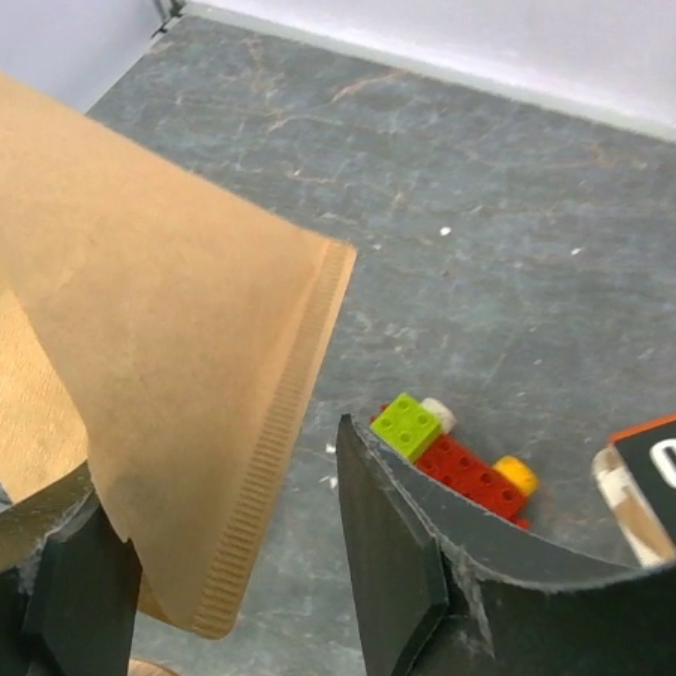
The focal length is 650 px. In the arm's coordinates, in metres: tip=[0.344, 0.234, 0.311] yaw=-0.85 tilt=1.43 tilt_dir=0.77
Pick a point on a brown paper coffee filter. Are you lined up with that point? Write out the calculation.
Brown paper coffee filter: pixel (177, 291)
Where the gripper would land if lowered vertically: (244, 434)
Offset right in the picture ≈ -0.006 m
Offset up in the picture ≈ 0.021 m
Picture right, in the arm's axes = (cos(yaw), sin(yaw)) = (cos(-0.85), sin(-0.85)) = (0.660, -0.751)
Picture up, in the arm's axes = (-sin(yaw), cos(yaw)) = (0.751, 0.660)
Move = offset right × picture right + offset up × picture up = -0.006 × (0.660, -0.751) + 0.021 × (0.751, 0.660) = (0.012, 0.018) m
Target = tip + move = (0.344, 0.234) + (0.012, 0.018) = (0.356, 0.252) m
Distance to move = √(0.012² + 0.018²) = 0.022 m
Lined up (within 0.02 m)? 0.022 ≥ 0.02, so no
